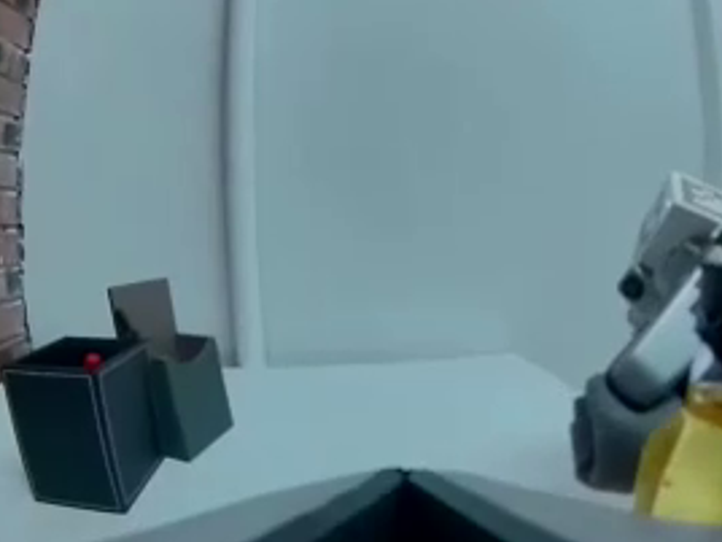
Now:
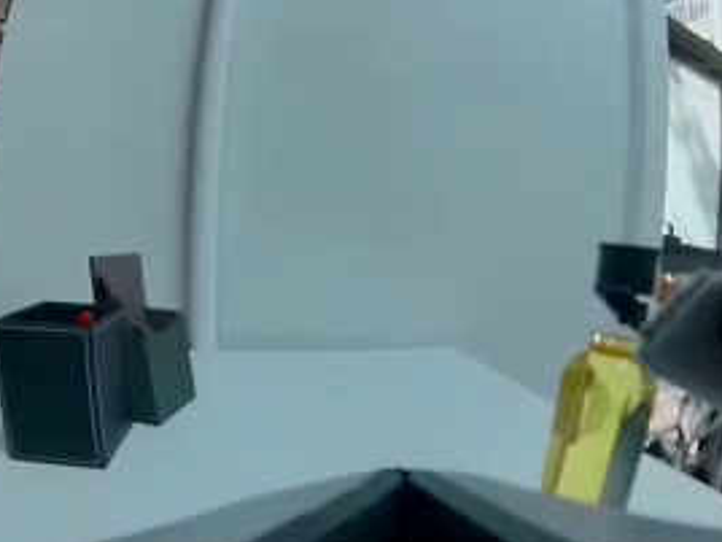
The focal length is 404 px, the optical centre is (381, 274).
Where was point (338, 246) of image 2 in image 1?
[386, 253]
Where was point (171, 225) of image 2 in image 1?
[210, 240]
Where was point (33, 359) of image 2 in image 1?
[44, 404]
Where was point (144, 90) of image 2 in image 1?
[172, 105]
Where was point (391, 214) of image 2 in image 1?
[443, 213]
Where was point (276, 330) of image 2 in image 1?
[325, 345]
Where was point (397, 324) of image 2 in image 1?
[455, 333]
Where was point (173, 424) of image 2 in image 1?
[206, 457]
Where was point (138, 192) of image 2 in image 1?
[175, 210]
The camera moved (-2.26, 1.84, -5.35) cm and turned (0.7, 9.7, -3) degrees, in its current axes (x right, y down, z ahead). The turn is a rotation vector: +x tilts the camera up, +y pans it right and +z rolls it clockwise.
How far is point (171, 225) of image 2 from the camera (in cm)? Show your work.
In image 1: (210, 240)
Lens distortion: too large to triangulate
Depth ≈ 57.7 cm
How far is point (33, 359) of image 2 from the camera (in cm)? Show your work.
In image 1: (44, 404)
Lens distortion: too large to triangulate
Depth ≈ 24.0 cm
